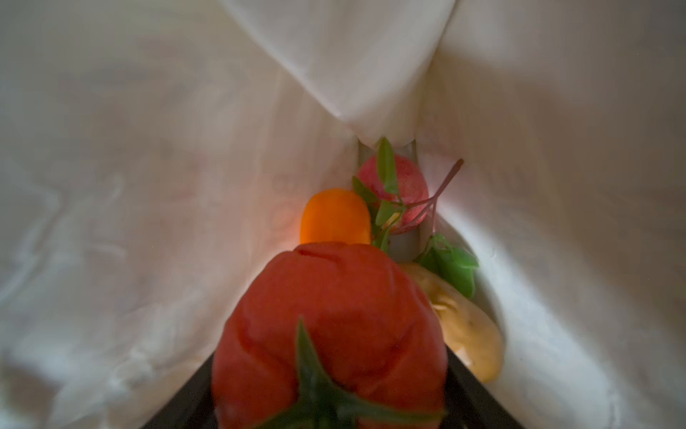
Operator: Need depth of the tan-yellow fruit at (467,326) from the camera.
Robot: 144 millimetres
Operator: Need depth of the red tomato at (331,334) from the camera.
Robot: 65 millimetres
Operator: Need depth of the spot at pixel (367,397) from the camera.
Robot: 61 millimetres
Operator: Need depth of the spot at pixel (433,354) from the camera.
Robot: 69 millimetres
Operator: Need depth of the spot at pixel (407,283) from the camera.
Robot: 80 millimetres
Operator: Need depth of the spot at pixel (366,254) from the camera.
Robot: 84 millimetres
